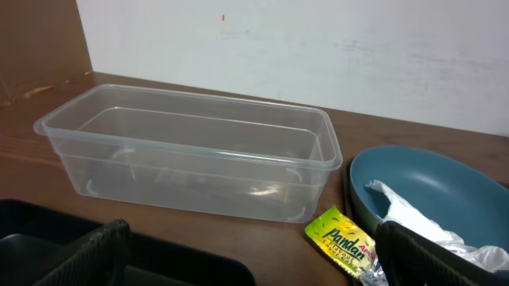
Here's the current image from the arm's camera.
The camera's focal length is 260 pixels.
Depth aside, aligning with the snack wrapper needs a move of 9 centimeters to the right and 13 centimeters down.
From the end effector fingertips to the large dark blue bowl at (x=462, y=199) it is 38 centimeters.
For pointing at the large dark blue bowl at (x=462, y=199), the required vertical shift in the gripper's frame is down.
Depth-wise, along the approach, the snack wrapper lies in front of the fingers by 13 centimeters.
